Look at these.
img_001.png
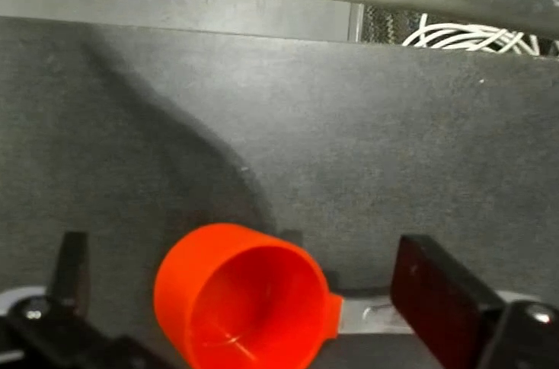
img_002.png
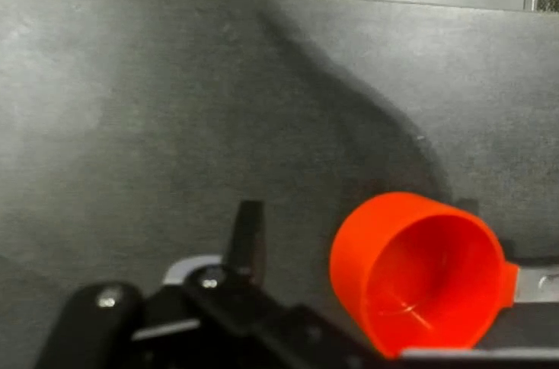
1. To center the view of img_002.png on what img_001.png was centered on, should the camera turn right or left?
right
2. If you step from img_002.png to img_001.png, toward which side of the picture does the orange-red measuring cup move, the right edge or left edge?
left edge
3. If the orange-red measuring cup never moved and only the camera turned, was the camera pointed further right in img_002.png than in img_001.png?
no
